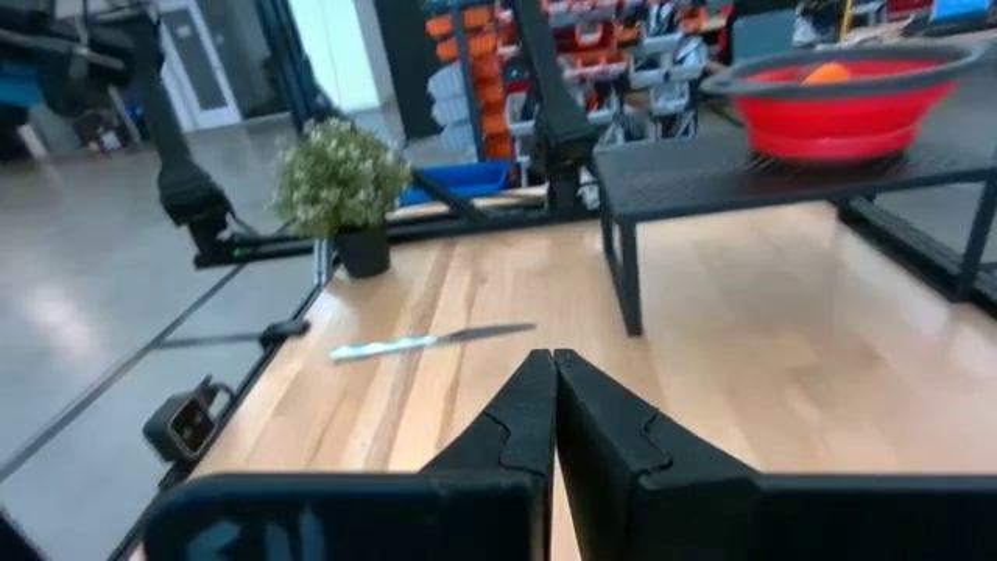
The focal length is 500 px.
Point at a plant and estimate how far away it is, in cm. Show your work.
Location: (345, 176)
Edge pixels: (295, 231), (374, 136)
Size in pixels = sqrt((374 - 295)^2 + (231 - 136)^2) = 124 px
Actual size: about 16.2 cm
Depth = focal length * actual size / size in pixels = 500 * 16.2 / 124 = 65.3 cm
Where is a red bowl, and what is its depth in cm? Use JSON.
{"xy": [835, 122], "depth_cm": 42.2}
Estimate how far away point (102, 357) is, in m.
2.393
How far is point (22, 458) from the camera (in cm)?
174.5
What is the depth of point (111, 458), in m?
1.739
